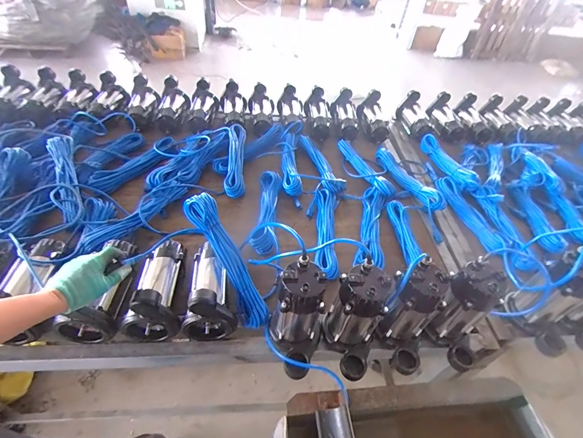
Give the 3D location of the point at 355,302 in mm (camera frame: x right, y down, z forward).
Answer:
(124, 160, 601)

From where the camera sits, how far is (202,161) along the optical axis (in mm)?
1100

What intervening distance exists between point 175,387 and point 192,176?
944 mm

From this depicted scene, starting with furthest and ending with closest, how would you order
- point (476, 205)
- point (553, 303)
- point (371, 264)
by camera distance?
point (476, 205)
point (553, 303)
point (371, 264)

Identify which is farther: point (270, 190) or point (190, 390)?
point (190, 390)

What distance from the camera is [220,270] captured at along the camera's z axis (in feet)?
2.573

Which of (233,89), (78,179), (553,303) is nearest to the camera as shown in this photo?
(553,303)

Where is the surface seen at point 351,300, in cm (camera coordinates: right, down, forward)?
(11.6, 15.9, 60.5)

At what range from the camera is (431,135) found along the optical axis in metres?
1.312

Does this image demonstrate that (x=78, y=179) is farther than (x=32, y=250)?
Yes

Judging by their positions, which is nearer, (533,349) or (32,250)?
(32,250)

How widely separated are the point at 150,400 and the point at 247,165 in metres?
1.073

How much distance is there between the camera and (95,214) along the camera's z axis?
0.917 metres

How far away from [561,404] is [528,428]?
1.000 m

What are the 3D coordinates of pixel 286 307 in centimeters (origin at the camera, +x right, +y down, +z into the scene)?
(-1.0, 16.9, 59.7)

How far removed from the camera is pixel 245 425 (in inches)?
48.70

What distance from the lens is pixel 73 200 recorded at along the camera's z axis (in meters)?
0.889

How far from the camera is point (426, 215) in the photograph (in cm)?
107.0

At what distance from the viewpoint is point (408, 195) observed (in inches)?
45.52

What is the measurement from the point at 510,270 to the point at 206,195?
2.799 feet

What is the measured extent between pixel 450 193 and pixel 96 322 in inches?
45.03

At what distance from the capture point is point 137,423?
1.161 meters

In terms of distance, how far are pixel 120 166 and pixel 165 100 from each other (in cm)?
45.6
